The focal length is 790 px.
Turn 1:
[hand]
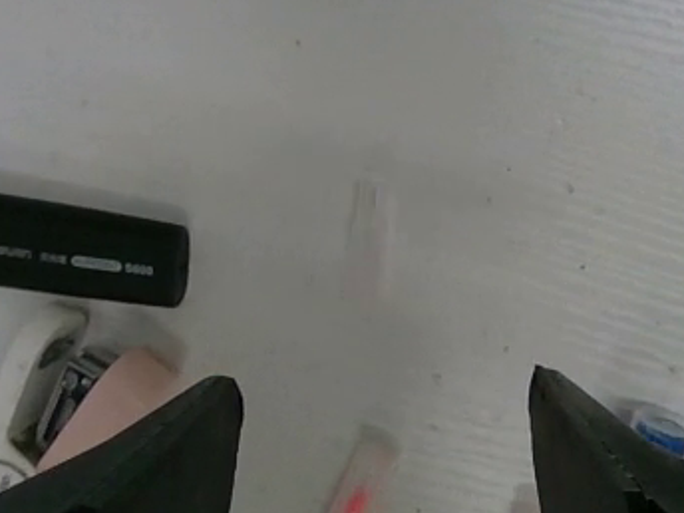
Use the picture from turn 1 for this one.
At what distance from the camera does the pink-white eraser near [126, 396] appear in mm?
I'd say 219 millimeters.
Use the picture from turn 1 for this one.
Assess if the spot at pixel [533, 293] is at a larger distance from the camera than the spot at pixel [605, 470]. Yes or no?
yes
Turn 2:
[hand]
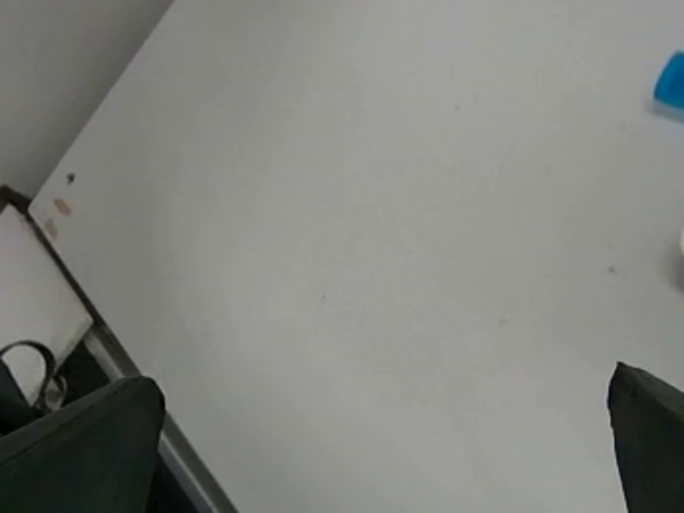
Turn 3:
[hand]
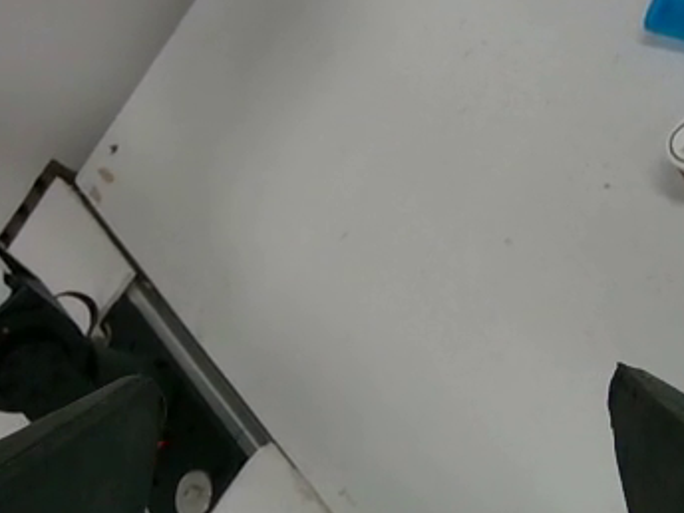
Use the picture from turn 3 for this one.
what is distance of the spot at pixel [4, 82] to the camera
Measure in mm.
Roughly 690 millimeters.
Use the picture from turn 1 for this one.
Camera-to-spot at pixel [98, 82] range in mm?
Looks like 225 millimeters.
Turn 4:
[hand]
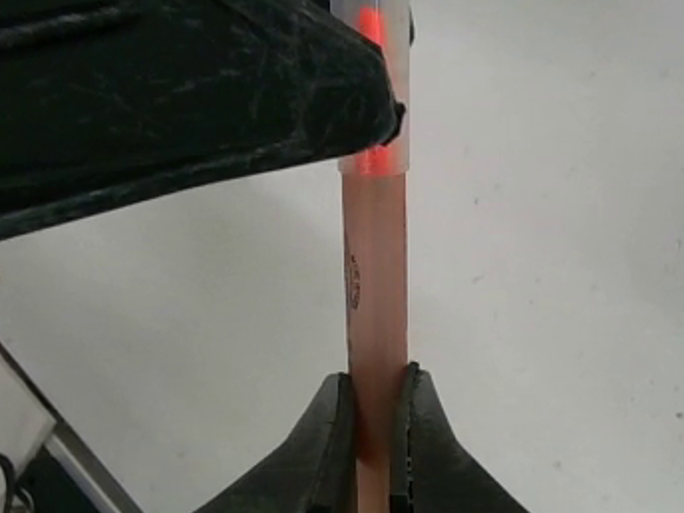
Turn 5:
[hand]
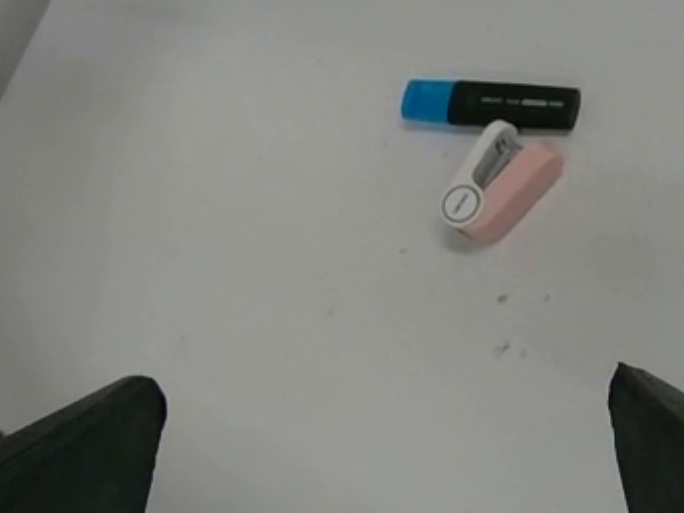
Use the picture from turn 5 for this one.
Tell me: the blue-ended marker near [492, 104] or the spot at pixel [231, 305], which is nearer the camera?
That would be the blue-ended marker near [492, 104].
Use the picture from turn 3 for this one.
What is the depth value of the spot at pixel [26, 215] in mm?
743 millimeters, roughly.
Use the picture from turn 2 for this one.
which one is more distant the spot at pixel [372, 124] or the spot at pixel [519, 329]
The spot at pixel [372, 124] is more distant.
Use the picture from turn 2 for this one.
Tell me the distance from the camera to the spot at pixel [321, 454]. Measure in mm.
It's 400 millimeters away.
